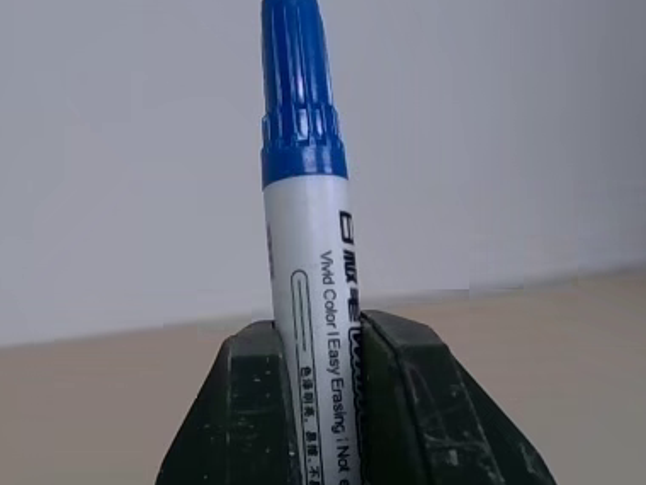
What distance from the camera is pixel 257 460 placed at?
2.49 inches

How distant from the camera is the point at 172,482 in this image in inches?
2.49

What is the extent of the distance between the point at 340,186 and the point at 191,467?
4.8cm

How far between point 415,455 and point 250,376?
20 millimetres

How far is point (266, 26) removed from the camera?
10.7cm

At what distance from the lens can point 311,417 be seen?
8.9 centimetres

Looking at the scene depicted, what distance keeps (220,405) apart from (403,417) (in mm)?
19

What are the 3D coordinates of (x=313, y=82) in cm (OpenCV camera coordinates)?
(-0.2, -2.4, 10.2)

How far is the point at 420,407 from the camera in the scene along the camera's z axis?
70 mm

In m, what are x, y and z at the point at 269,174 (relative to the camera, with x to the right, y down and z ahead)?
(-0.008, -0.010, 0.100)

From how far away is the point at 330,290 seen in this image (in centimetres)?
9.3

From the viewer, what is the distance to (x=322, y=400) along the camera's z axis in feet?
0.293

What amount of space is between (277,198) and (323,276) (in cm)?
1.3

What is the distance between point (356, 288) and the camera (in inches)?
3.78

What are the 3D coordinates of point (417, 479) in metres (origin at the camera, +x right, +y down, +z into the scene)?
(0.009, 0.022, 0.064)

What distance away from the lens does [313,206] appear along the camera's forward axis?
96mm
